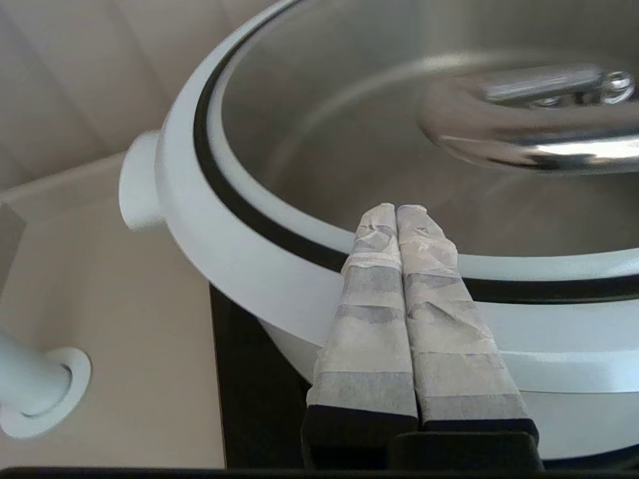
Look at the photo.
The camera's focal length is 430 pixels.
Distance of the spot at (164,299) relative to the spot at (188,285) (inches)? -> Approx. 0.7 in.
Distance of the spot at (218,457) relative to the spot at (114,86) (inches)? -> Approx. 12.9 in.
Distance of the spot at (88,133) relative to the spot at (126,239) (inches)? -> Approx. 5.0 in.
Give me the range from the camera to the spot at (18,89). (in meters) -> Approx. 0.389 m.
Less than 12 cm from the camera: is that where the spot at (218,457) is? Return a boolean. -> False
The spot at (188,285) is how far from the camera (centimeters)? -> Approx. 31.8 cm.
